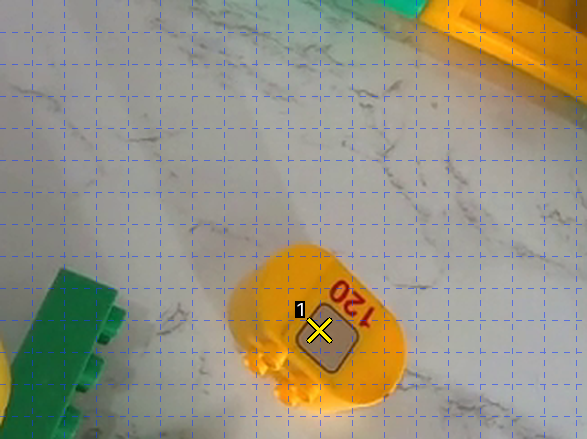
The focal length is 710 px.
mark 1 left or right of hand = Left
